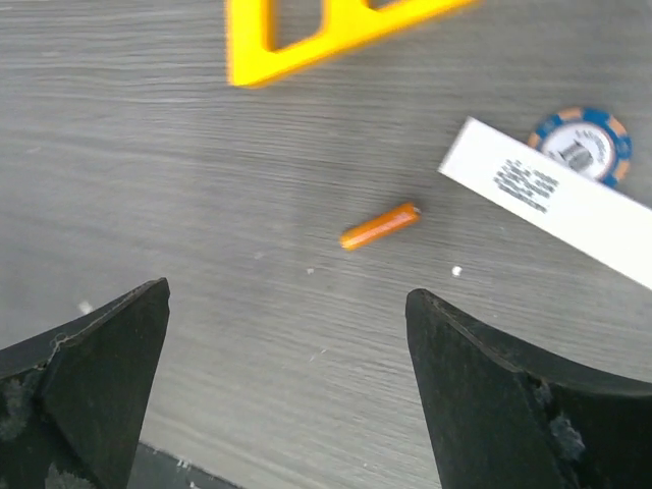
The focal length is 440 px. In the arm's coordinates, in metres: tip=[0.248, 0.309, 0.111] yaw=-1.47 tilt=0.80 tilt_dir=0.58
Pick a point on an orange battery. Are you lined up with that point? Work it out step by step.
Orange battery: pixel (403, 216)
Where the gripper would land, going straight down: (365, 246)
Gap right in the image ~ 0.020 m
Gap up in the image ~ 0.017 m
Image right, in the arm's axes = (cos(yaw), sin(yaw)) = (cos(-1.47), sin(-1.47)) = (0.101, -0.995)
Image up, in the arm's axes = (-sin(yaw), cos(yaw)) = (0.995, 0.101)
Move = gap right * image right + gap up * image up = 0.020 * (0.101, -0.995) + 0.017 * (0.995, 0.101) = (0.019, -0.018) m
Target = tip + move = (0.248, 0.309) + (0.019, -0.018) = (0.267, 0.291) m
Length of the move = sqrt(0.019**2 + (-0.018)**2) = 0.026 m
Lined up (within 0.02 m)? 0.026 >= 0.02, so no
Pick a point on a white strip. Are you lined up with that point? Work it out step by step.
White strip: pixel (629, 236)
Where the gripper would land, going straight down: (365, 246)
Gap right in the image ~ 0.116 m
Gap up in the image ~ 0.012 m
Image right, in the arm's axes = (cos(yaw), sin(yaw)) = (cos(-1.47), sin(-1.47)) = (0.101, -0.995)
Image up, in the arm's axes = (-sin(yaw), cos(yaw)) = (0.995, 0.101)
Move = gap right * image right + gap up * image up = 0.116 * (0.101, -0.995) + 0.012 * (0.995, 0.101) = (0.024, -0.114) m
Target = tip + move = (0.248, 0.309) + (0.024, -0.114) = (0.272, 0.195) m
Length of the move = sqrt(0.024**2 + (-0.114)**2) = 0.116 m
Lined up (within 0.02 m)? 0.116 >= 0.02, so no
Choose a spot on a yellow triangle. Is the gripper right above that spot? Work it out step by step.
Yellow triangle: pixel (356, 24)
Where the gripper would land, going straight down: (365, 246)
Gap right in the image ~ -0.004 m
Gap up in the image ~ 0.107 m
Image right, in the arm's axes = (cos(yaw), sin(yaw)) = (cos(-1.47), sin(-1.47)) = (0.101, -0.995)
Image up, in the arm's axes = (-sin(yaw), cos(yaw)) = (0.995, 0.101)
Move = gap right * image right + gap up * image up = -0.004 * (0.101, -0.995) + 0.107 * (0.995, 0.101) = (0.106, 0.015) m
Target = tip + move = (0.248, 0.309) + (0.106, 0.015) = (0.354, 0.324) m
Length of the move = sqrt(0.106**2 + 0.015**2) = 0.107 m
Lined up (within 0.02 m)? 0.107 >= 0.02, so no
